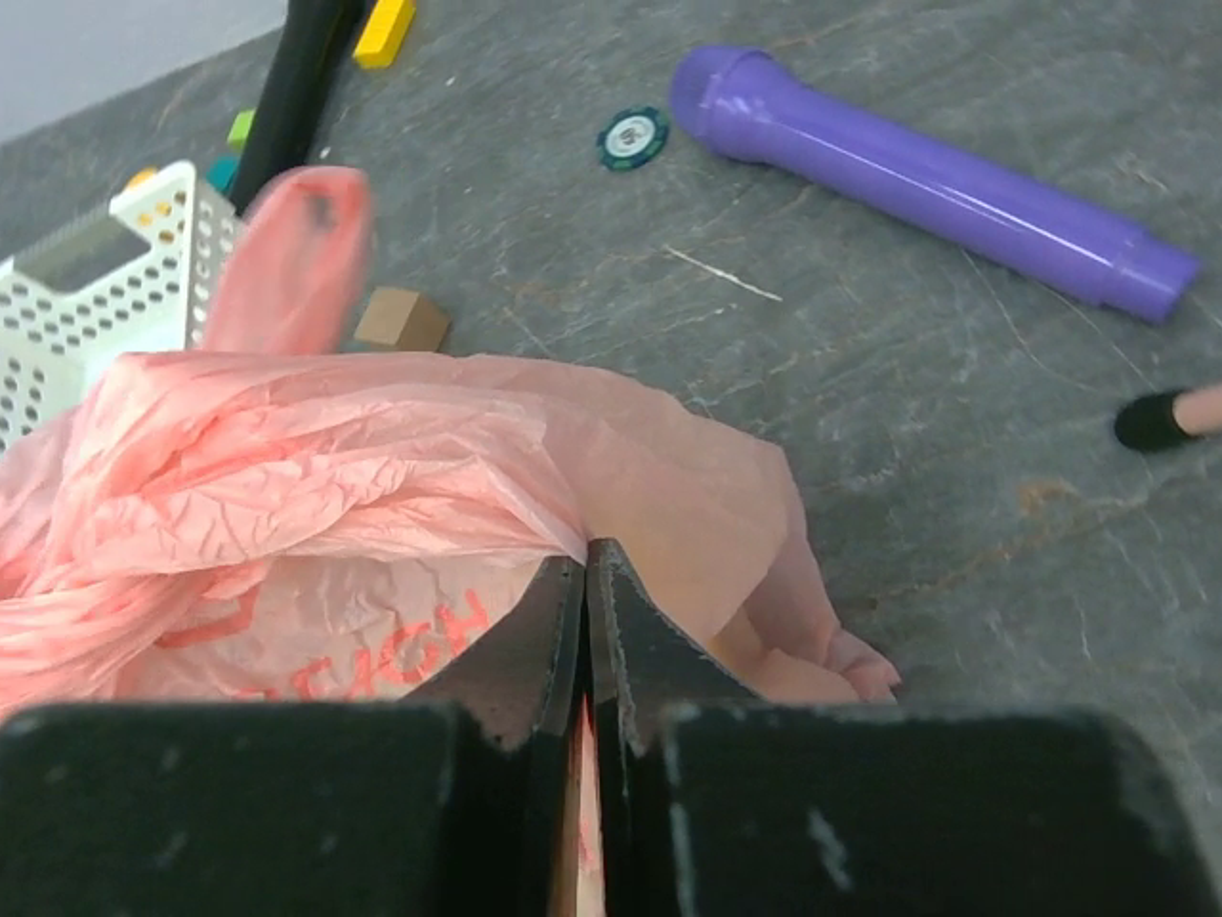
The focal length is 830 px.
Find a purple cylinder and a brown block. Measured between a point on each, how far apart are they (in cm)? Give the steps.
Purple cylinder: at (749, 109), depth ≈ 36.2 cm
Brown block: at (405, 323), depth ≈ 41.1 cm
Difference across the image ≈ 18.4 cm
Depth difference = 41.1 - 36.2 = 4.9 cm
Straight-line distance = sqrt(difference across the image^2 + depth difference^2) = sqrt(18.4^2 + 4.9^2) = 19.0 cm
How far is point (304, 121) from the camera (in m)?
0.544
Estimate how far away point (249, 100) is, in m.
0.606
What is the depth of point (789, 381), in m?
0.348
